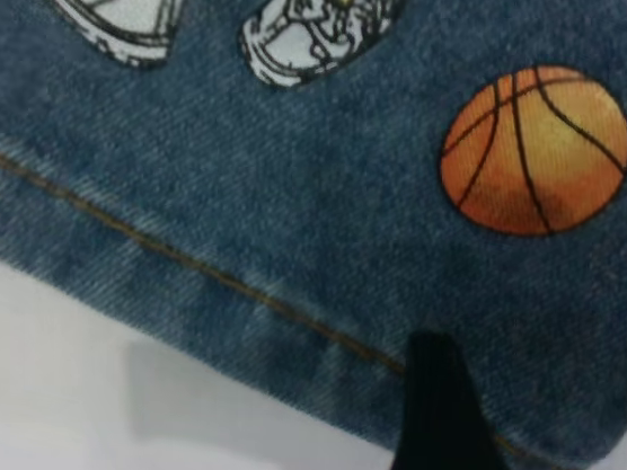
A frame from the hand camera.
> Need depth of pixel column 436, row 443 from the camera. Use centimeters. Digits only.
8.9
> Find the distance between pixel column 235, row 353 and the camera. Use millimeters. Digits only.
118
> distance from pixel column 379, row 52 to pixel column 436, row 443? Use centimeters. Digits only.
5.5
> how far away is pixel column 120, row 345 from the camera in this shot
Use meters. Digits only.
0.127
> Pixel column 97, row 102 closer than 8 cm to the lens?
No.
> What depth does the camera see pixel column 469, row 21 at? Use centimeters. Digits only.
10.0
